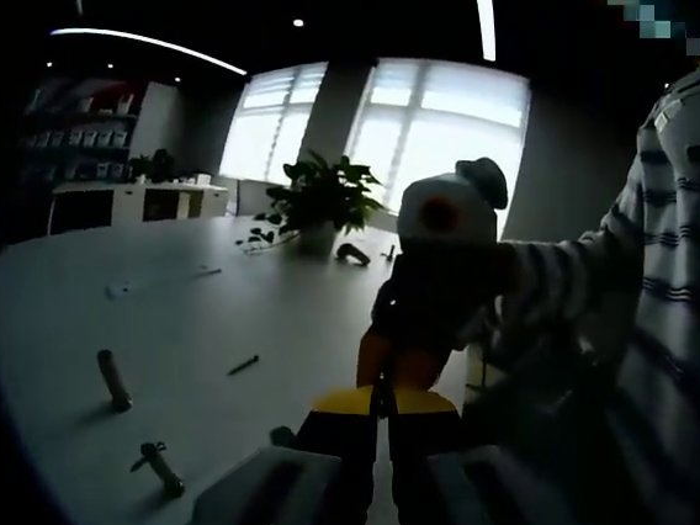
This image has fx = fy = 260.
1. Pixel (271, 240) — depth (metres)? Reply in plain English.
I'd estimate 0.740 metres.
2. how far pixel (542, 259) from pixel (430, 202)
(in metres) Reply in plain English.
I get 0.156 metres.
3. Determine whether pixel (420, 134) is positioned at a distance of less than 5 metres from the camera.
Yes
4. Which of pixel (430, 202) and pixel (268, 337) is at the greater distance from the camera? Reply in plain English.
Pixel (268, 337).
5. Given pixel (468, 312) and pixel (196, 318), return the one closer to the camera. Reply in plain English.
The nearer one is pixel (468, 312).
